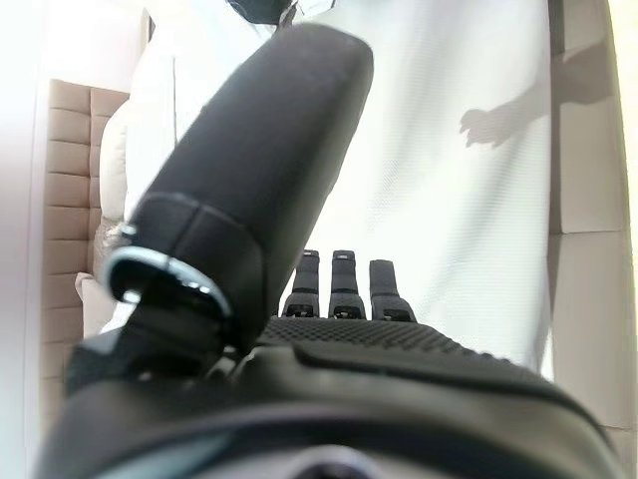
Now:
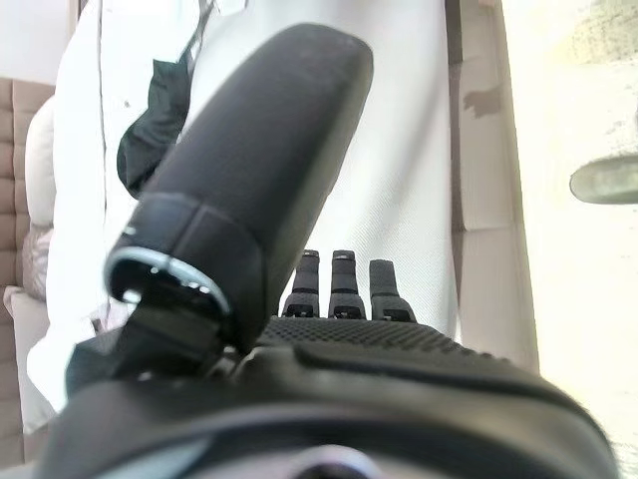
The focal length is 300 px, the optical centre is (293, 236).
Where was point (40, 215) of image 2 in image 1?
[111, 209]
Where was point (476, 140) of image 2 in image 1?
[579, 133]
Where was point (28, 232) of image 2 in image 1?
[99, 224]
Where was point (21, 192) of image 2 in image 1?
[95, 188]
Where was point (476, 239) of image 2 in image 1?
[575, 243]
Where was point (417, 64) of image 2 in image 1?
[511, 51]
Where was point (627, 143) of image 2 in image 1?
out of view
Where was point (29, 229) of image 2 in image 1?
[100, 221]
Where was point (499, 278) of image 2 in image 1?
[603, 289]
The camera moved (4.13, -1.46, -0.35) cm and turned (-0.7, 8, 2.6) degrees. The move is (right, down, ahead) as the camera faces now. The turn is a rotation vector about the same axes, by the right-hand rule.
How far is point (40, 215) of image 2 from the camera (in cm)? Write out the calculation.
In image 1: (111, 209)
Lens distortion: small
With the camera's turn undone = (111, 209) rotated by (0.7, -8, -2.6) degrees = (46, 212)
Shift in x = 46 − 40 = 6 px, too small to triangulate
Depth by eye ≈ 173.8 cm
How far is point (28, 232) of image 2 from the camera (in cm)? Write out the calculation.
In image 1: (99, 224)
Lens distortion: small
With the camera's turn undone = (99, 224) rotated by (0.7, -8, -2.6) degrees = (33, 230)
Shift in x = 33 − 28 = 5 px, too small to triangulate
Depth by eye ≈ 184.4 cm
